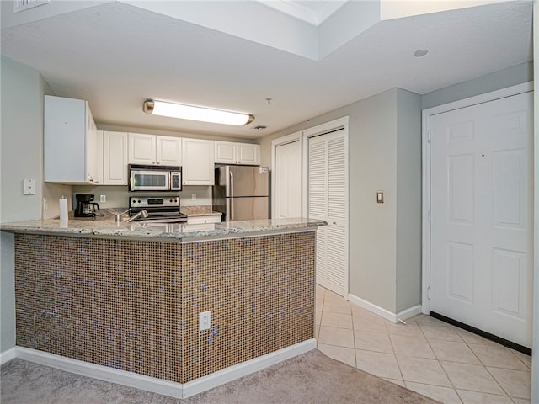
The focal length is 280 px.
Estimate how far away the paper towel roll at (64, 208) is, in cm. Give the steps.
Edge pixels: (63, 198), (64, 221)
Real span ~ 18.7 cm
Span in pixels = sqrt((64 - 63)**2 + (221 - 198)**2) = 23 px
Depth = focal length * real span / span in pixels = 280 * 18.7 / 23 = 227.7 cm
